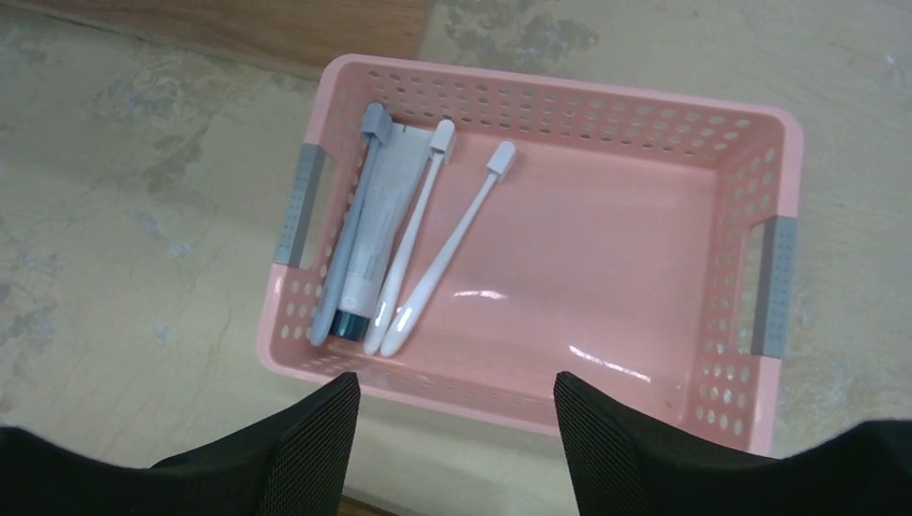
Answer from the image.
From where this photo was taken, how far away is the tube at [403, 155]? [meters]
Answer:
Approx. 0.365 m
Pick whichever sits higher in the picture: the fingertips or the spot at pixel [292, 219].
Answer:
The spot at pixel [292, 219]
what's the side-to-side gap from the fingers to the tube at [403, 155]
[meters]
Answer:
Left 0.042 m
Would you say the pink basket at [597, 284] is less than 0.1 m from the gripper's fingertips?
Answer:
No
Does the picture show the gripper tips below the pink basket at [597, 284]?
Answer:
Yes
